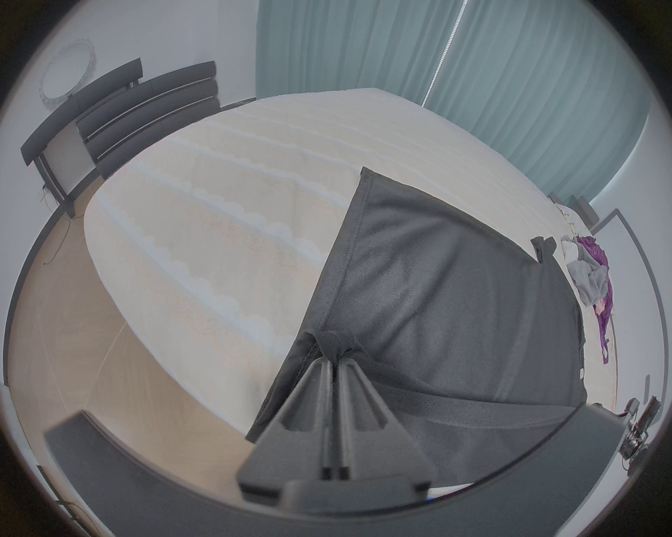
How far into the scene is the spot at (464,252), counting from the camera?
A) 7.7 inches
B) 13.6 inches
A)
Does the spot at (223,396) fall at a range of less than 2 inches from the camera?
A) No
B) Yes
A)
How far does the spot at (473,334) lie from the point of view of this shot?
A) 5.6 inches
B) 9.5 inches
A)
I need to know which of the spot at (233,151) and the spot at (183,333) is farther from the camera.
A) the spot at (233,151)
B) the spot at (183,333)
A)
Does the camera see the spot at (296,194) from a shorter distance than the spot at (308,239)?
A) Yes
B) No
B)
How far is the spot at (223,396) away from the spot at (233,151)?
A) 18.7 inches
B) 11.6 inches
B)
